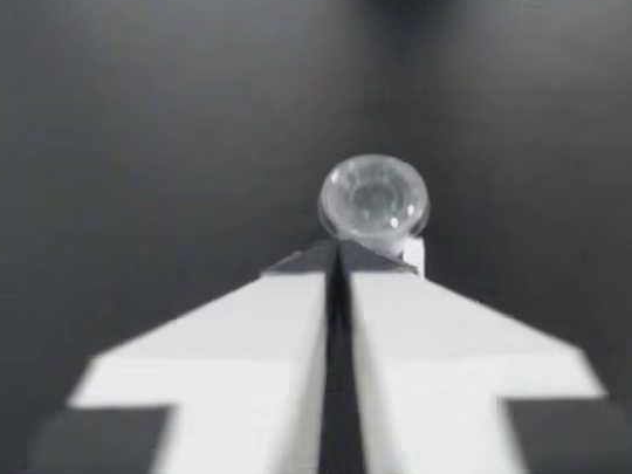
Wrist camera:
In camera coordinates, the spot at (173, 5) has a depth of 0.426 metres.
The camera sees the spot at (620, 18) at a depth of 0.394 metres.
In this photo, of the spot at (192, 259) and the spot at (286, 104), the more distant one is the spot at (286, 104).
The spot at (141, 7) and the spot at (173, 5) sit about 0.019 metres from each other.
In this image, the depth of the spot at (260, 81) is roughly 0.383 metres.
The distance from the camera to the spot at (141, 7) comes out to 0.428 metres.
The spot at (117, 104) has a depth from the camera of 0.378 metres.
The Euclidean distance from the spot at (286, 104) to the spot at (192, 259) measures 0.099 metres.
